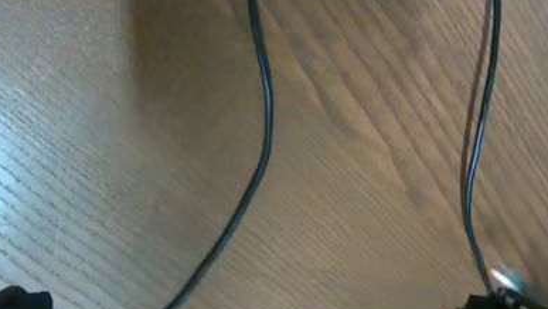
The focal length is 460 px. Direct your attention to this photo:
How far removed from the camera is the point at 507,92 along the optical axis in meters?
0.326

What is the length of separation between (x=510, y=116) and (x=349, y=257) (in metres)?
0.155

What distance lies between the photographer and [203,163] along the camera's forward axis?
9.96 inches

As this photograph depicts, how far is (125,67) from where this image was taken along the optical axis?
22.7 centimetres

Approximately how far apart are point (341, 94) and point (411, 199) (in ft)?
0.301

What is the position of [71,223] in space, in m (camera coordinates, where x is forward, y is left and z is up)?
(0.233, 0.104, -0.035)

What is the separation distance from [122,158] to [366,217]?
158 millimetres

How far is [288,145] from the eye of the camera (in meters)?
0.270

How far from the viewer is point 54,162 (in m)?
0.224

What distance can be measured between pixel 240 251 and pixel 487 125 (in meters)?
0.194

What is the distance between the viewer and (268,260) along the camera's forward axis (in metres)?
0.282

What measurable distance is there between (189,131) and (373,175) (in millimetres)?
123

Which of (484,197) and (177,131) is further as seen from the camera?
(484,197)

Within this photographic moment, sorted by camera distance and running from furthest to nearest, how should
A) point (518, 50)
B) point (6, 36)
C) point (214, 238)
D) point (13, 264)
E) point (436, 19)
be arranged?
point (518, 50)
point (436, 19)
point (214, 238)
point (13, 264)
point (6, 36)

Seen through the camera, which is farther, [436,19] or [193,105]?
[436,19]

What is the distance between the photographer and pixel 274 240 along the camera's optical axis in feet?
0.919

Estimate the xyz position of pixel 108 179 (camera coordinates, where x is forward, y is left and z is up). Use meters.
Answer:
(0.236, 0.086, -0.013)

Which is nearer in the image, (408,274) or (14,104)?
(14,104)

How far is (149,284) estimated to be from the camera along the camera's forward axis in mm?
256

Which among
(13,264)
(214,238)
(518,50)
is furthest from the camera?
(518,50)

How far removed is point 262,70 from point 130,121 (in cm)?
7.6

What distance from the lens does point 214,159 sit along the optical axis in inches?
10.04

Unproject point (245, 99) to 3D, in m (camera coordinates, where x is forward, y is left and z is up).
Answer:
(0.254, 0.016, 0.030)
